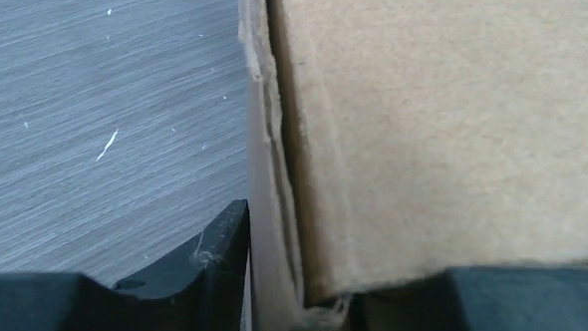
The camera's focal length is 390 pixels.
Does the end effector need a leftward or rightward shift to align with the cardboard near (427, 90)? Right, as far as I can tell.
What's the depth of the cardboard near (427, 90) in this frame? It's roughly 2.1 inches from the lens.
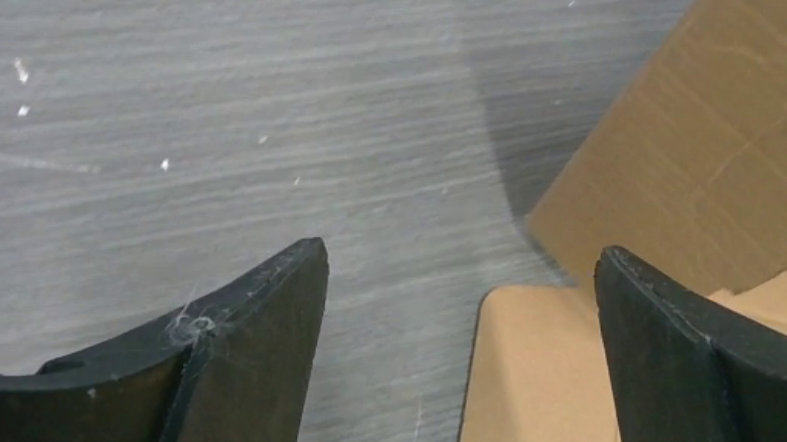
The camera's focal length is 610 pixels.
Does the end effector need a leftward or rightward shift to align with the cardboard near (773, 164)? Right, as far as I can tell.
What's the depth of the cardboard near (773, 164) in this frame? It's roughly 5.7 inches from the lens.
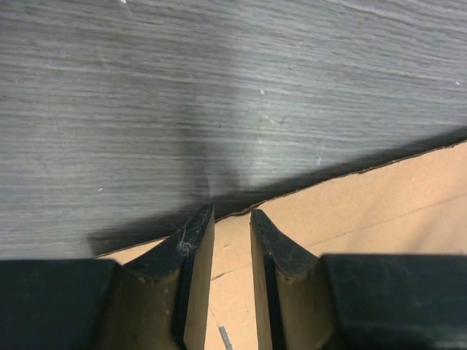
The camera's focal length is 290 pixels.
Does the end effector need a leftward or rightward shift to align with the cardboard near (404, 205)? Right, as far as I can tell.
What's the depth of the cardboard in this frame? It's roughly 7.9 inches from the lens.
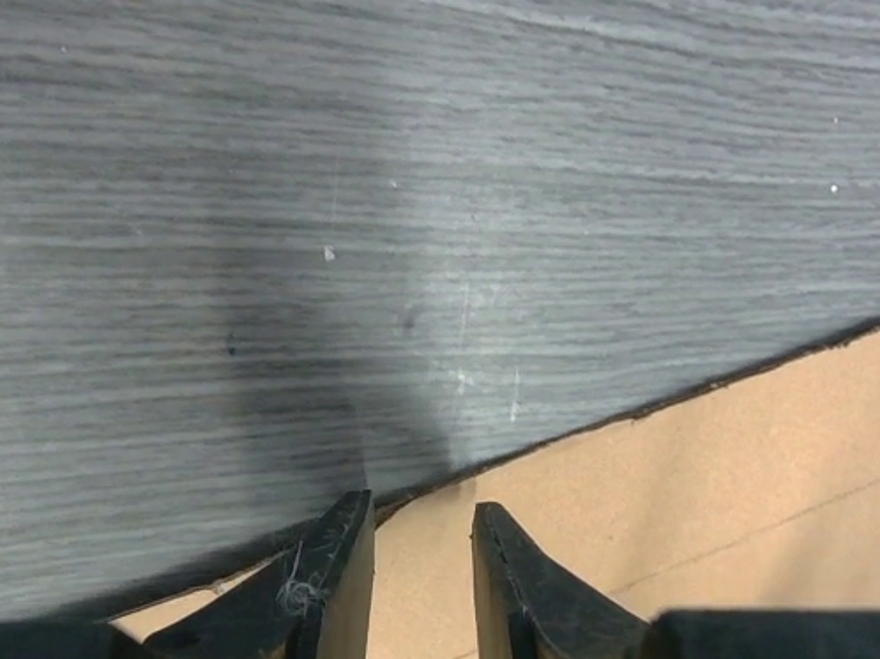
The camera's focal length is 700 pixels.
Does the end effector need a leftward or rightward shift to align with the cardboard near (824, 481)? Right, as far as I can tell.
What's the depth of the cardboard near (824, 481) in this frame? It's roughly 8.2 inches from the lens.
